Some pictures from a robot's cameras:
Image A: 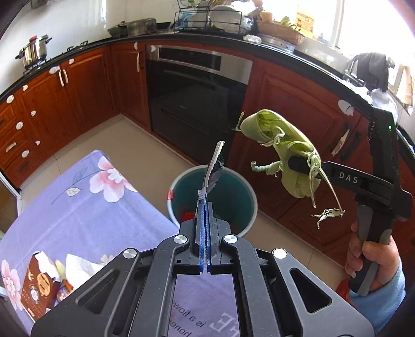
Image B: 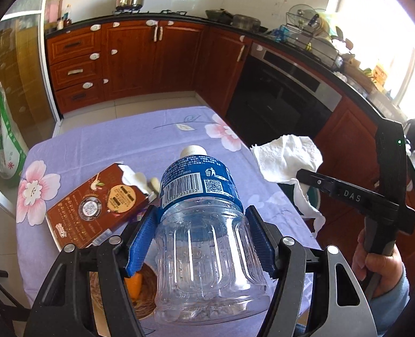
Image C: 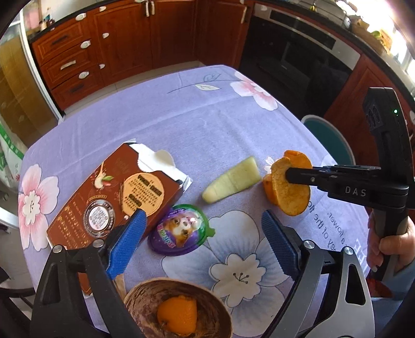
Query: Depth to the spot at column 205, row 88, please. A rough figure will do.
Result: Its depth is about 303 millimetres.
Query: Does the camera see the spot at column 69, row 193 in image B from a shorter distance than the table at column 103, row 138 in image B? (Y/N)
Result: Y
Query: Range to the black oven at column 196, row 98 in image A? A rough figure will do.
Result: 643 millimetres from the camera.
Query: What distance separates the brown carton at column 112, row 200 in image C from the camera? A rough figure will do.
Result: It's roughly 153 millimetres from the lens.
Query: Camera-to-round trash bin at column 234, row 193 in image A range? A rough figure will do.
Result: About 493 millimetres from the camera.
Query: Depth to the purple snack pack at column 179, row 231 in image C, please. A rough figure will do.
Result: Depth: 146 millimetres.
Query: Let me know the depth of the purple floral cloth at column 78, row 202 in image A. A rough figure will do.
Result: Maybe 290 millimetres.
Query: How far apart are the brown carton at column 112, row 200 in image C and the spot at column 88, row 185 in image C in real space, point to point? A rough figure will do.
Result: I get 43 millimetres.
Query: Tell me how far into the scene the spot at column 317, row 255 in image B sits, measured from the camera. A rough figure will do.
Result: Somewhere near 66 millimetres.
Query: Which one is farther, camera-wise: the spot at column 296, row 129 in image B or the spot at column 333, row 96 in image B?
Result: The spot at column 296, row 129 in image B is farther.
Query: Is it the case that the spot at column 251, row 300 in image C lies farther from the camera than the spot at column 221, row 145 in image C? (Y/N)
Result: N
